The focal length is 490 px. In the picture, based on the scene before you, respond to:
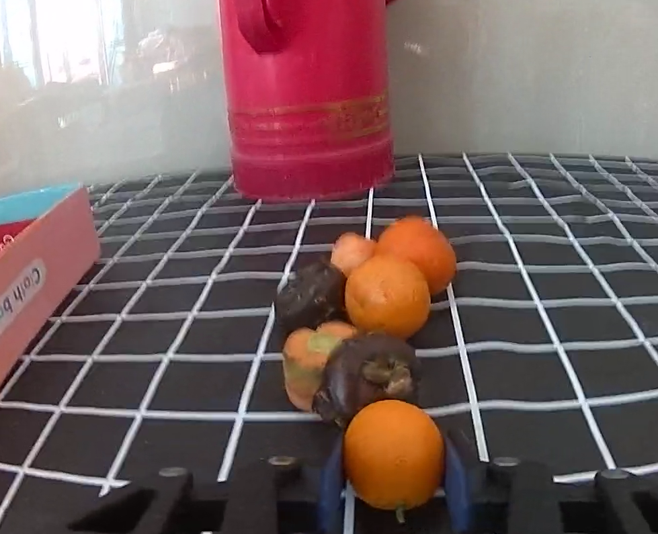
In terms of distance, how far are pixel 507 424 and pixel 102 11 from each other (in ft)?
1.864

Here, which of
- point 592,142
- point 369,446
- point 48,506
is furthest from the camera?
point 592,142

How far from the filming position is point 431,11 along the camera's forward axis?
45.2 cm

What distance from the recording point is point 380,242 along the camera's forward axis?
0.243 metres

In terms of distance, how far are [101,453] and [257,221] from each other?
0.226 m

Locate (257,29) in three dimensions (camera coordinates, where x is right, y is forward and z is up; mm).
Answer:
(-54, 326, 169)

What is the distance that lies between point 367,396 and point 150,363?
0.393 feet

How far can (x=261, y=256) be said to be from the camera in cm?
31.5

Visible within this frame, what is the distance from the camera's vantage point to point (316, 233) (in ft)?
1.112

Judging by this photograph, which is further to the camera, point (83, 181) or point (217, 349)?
point (83, 181)

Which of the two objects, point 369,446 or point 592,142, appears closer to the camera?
point 369,446

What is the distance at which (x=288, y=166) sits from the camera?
0.391m

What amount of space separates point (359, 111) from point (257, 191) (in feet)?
0.348

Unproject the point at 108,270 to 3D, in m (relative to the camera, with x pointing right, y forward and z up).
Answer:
(-0.153, 0.324, 0.001)

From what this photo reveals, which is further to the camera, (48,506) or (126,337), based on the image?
(126,337)

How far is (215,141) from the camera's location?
529mm

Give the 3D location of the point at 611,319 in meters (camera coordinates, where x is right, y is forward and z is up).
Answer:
(0.140, 0.219, -0.024)

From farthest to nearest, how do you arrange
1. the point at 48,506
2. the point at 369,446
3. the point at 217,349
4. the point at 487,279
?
the point at 487,279, the point at 217,349, the point at 48,506, the point at 369,446

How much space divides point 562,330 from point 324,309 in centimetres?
11.1

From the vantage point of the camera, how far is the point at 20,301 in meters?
0.241

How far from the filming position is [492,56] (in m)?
0.465

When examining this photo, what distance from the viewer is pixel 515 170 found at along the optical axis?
0.440 metres

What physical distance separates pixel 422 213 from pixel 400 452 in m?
0.263
